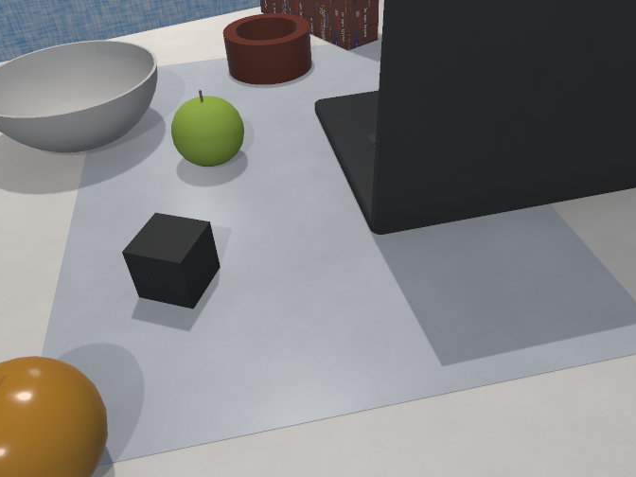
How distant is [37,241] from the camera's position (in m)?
0.459

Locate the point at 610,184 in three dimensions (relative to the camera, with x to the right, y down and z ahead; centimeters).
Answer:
(24.1, -4.5, 45.8)

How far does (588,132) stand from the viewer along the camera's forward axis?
410mm

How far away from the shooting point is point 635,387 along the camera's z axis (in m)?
0.328

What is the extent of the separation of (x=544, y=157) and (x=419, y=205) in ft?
0.326

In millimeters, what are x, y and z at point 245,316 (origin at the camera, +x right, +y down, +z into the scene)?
(-50, 54, 384)

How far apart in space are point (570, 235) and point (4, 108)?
1.818 feet

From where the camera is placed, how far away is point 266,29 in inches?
27.88

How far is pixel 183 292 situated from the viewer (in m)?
0.383

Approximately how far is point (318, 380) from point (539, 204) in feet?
0.803

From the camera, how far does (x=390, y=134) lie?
0.370 m

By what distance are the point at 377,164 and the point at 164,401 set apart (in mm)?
209

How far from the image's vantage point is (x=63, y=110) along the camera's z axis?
618 millimetres

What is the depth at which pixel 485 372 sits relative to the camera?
1.116 ft

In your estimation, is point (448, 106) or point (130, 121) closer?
point (448, 106)

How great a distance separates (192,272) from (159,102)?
0.330m

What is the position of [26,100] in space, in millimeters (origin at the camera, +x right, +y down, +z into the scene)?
(-316, -149, 597)

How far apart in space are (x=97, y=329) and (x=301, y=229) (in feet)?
0.562

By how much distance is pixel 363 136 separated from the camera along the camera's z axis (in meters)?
0.536
